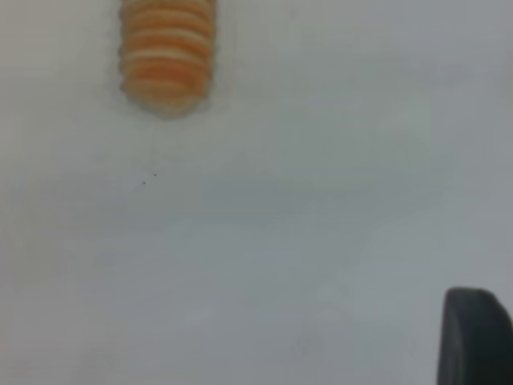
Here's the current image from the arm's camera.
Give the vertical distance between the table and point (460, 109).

0.0 centimetres

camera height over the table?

42.0 centimetres

